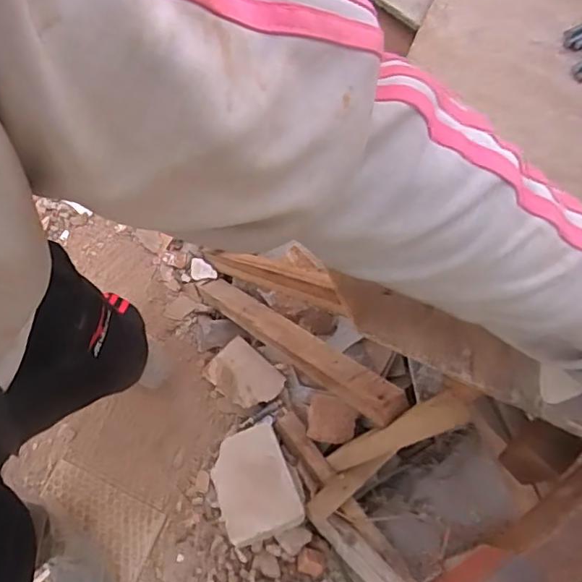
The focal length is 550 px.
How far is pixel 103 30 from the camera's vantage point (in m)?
0.152

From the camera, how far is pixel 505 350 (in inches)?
15.33

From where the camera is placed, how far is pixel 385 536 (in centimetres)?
123.1

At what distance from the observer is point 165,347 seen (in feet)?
4.417

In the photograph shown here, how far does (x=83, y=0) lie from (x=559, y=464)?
473 millimetres

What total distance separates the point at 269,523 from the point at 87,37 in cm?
110.2

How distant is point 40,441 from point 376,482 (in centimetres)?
78.7

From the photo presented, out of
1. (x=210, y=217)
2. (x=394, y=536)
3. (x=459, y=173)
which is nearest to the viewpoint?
(x=210, y=217)

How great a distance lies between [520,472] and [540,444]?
0.039 meters

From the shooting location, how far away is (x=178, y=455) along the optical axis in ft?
4.090

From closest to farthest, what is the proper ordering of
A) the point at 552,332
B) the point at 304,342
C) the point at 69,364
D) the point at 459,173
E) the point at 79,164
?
the point at 79,164 < the point at 459,173 < the point at 552,332 < the point at 69,364 < the point at 304,342

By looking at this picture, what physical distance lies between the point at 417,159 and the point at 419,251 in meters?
0.048

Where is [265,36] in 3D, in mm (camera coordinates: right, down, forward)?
(-9, -92, 190)

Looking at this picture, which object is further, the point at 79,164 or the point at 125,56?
the point at 79,164

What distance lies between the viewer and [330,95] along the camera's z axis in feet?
0.674

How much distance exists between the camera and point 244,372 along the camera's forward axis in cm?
129.8

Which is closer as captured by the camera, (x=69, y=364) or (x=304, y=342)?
(x=69, y=364)

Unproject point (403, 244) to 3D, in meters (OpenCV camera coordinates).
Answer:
(0.051, -0.023, 0.269)

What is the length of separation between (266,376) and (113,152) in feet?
3.758

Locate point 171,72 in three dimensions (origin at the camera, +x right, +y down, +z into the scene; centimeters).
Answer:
(-3.8, -7.0, 16.6)

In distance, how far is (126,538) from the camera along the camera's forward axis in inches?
45.96

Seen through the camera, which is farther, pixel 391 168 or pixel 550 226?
pixel 550 226

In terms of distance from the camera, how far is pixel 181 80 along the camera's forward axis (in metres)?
0.169
